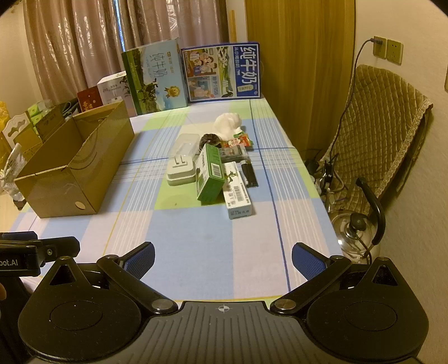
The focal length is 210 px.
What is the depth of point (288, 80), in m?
0.787
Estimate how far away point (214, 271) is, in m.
0.286
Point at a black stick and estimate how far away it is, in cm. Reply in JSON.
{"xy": [250, 175], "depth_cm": 42.3}
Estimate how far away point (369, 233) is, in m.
0.419
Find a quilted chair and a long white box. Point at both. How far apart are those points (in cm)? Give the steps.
Quilted chair: pixel (383, 134), depth ≈ 56.2 cm
Long white box: pixel (238, 196), depth ≈ 35.4 cm
Gap in the image plane ≈ 58.8 cm
Depth gap = 56.2 − 35.4 = 20.8 cm
Straight-line distance = √(gap in the image plane² + depth gap²) = √(58.8² + 20.8²) = 62.4 cm
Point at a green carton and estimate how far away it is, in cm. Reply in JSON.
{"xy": [210, 176], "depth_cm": 34.3}
